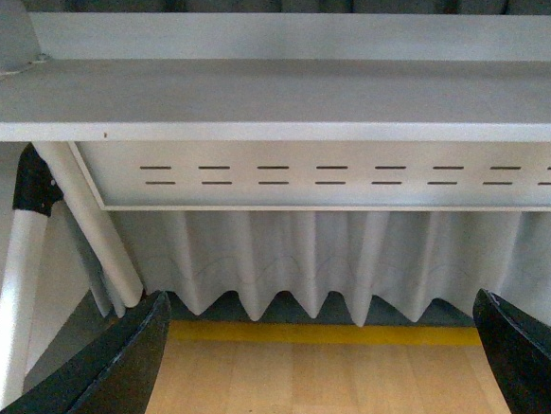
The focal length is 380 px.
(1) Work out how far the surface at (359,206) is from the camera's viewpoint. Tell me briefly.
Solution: 60.1 centimeters.
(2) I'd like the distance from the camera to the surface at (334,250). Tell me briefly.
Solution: Roughly 70.1 centimeters.
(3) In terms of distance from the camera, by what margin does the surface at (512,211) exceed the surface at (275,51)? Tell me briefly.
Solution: About 8.9 centimeters.
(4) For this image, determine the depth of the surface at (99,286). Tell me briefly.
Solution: Its depth is about 73.7 centimeters.
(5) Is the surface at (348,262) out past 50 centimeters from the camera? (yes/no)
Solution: yes
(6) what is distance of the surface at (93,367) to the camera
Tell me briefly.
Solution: Depth: 7.1 centimeters.
